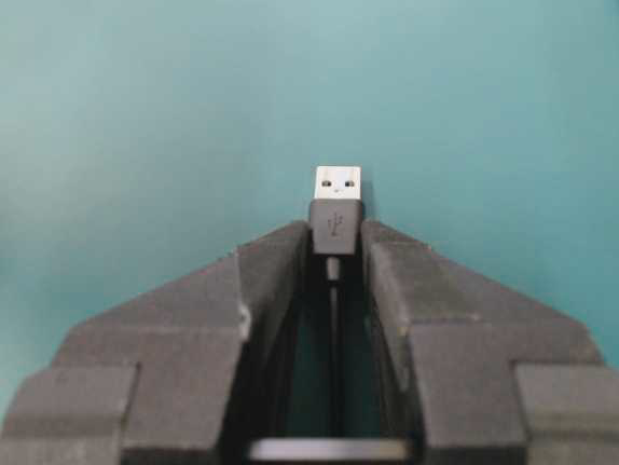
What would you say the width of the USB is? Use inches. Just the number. 0.5
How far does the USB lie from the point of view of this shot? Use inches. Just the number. 6.8
